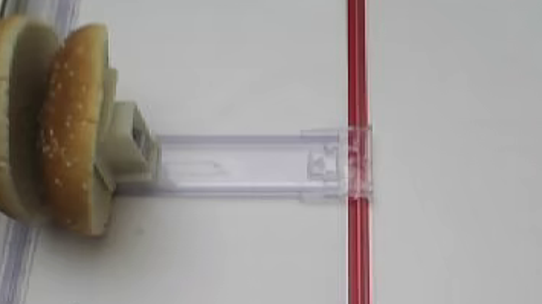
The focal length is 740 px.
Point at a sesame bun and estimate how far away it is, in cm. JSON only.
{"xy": [11, 57], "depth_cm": 29.3}
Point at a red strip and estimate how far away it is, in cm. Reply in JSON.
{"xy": [361, 281], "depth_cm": 35.0}
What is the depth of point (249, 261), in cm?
35.5
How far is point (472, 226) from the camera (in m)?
0.361
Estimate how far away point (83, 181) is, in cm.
29.8
